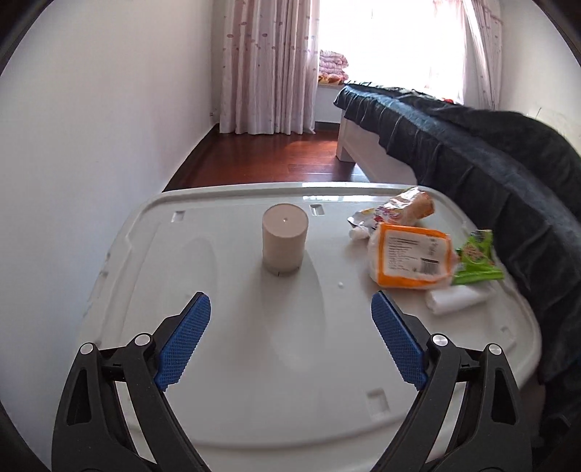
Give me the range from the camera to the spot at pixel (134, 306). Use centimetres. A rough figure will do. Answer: 20cm
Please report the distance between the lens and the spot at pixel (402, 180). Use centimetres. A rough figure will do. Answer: 69cm
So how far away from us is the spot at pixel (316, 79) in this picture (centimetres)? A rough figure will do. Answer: 148cm
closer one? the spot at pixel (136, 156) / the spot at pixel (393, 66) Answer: The spot at pixel (136, 156)
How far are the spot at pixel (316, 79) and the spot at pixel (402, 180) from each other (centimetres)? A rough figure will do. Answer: 135cm
